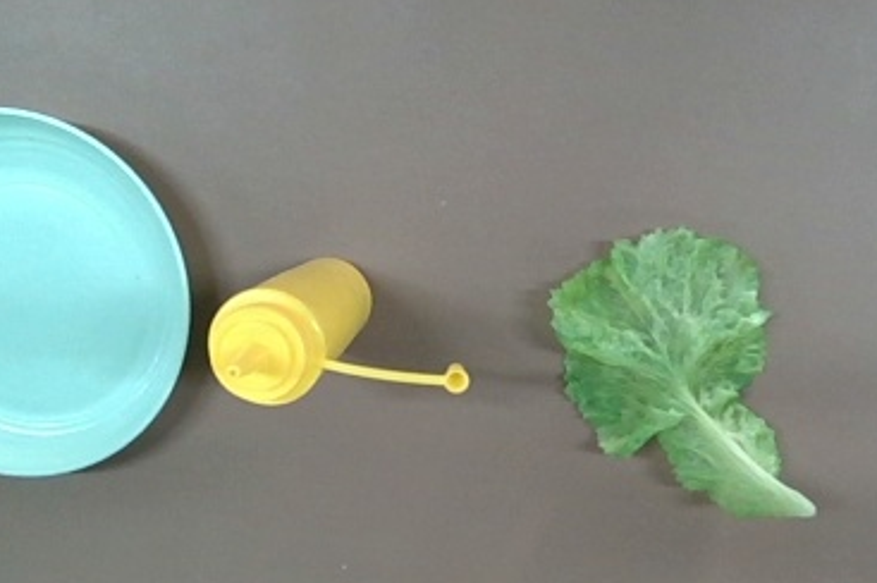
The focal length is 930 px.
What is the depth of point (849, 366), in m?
0.50
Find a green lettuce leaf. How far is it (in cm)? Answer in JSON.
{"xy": [663, 318], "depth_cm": 48.4}
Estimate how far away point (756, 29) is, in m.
0.47
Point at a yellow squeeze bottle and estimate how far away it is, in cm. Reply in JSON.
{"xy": [285, 330], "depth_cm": 36.1}
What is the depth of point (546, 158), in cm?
48.8
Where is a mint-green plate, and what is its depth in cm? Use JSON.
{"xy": [3, 271], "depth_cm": 51.0}
